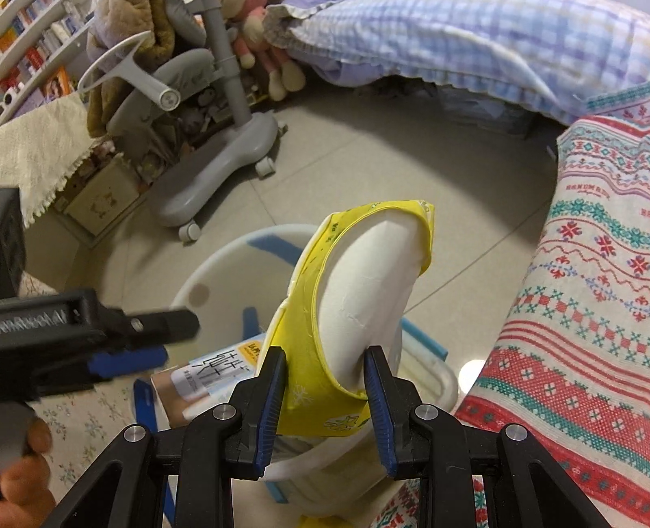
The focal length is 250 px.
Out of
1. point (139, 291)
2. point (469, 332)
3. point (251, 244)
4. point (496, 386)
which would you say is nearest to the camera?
point (496, 386)

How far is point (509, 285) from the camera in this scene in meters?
0.454

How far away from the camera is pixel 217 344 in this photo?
0.261 meters

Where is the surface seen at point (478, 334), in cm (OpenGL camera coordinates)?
(28.1, -11.3, -42.8)

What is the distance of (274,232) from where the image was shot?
0.884 feet

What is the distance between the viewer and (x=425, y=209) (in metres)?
0.130

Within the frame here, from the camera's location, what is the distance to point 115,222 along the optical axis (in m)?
1.152

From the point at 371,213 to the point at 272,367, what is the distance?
0.253 ft

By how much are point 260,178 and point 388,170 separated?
486 millimetres

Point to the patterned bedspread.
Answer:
[593, 308]

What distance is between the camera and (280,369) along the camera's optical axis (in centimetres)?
9.8

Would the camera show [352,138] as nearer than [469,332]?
No

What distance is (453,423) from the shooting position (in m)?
0.063

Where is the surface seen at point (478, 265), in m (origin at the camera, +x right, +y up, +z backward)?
(0.323, 0.008, -0.502)

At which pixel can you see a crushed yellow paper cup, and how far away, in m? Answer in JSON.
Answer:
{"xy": [365, 296], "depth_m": 0.115}

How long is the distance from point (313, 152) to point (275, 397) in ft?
3.376

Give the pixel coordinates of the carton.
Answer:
[215,373]

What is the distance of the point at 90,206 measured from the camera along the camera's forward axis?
1.004 meters

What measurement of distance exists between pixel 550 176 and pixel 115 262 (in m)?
1.665

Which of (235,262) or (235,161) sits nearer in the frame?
(235,262)
